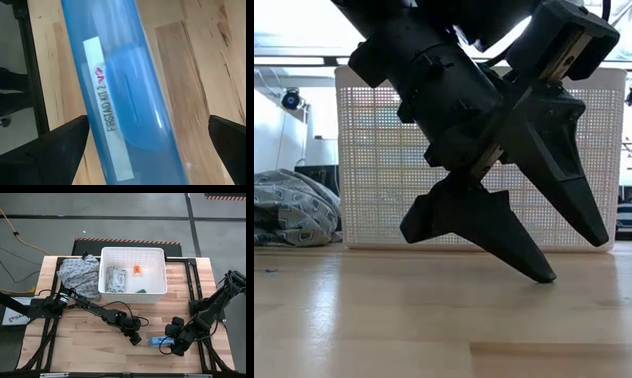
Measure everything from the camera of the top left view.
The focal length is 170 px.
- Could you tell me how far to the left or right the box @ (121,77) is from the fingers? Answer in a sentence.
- In the left-right direction, the box @ (121,77) is displaced from the claw by 1.7 cm left.
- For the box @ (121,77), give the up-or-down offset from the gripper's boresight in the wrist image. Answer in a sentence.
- For the arm to point straight at the box @ (121,77), its up/down shift in the gripper's own frame is 3.4 cm up.
